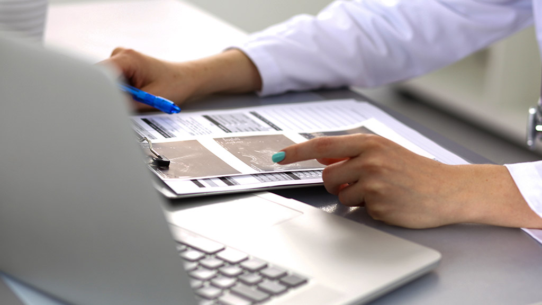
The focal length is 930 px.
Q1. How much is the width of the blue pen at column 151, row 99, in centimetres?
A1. 1.1

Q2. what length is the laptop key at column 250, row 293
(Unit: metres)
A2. 0.026

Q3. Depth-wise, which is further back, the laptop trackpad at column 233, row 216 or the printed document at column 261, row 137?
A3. printed document

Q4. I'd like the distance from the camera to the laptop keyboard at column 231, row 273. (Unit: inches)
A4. 26.1

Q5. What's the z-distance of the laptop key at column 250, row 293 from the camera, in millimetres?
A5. 644

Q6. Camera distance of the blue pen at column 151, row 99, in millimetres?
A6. 937

